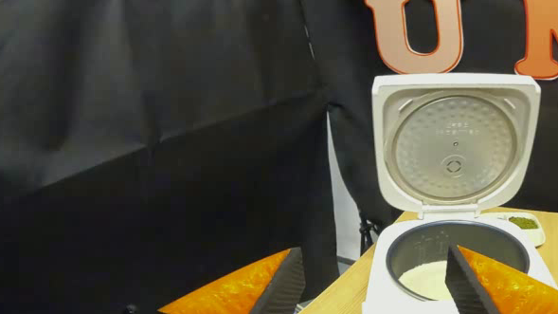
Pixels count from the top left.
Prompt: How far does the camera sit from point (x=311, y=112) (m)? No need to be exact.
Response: Looks like 1.03 m.

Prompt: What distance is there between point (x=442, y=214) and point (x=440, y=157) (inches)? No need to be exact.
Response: Close to 5 in.

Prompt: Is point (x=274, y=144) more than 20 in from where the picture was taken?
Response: yes

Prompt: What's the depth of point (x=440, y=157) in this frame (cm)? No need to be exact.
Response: It's about 40 cm away.

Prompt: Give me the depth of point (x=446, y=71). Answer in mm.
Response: Looks like 694 mm.

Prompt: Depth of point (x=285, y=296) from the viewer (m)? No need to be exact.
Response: Roughly 0.12 m from the viewpoint.

